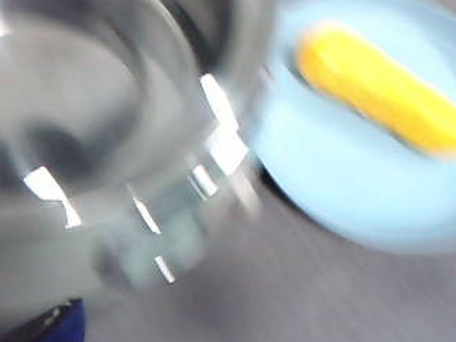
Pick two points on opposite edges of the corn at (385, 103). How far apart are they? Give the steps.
True size ≈ 3.8 cm
Endpoints: (374, 121), (406, 71)
Size in the image = √((406 − 374)² + (121 − 71)²) = 59 px
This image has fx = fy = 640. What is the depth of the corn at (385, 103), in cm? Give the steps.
Distance = focal length × true size / size in the image = 640 × 3.8 / 59 = 41.2 cm
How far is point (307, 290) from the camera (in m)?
0.378
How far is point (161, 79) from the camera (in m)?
0.383
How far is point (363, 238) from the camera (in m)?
0.389
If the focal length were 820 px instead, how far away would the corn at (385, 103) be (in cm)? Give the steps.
Distance = focal length × true size / size in the image = 820 × 3.8 / 59 = 52.8 cm
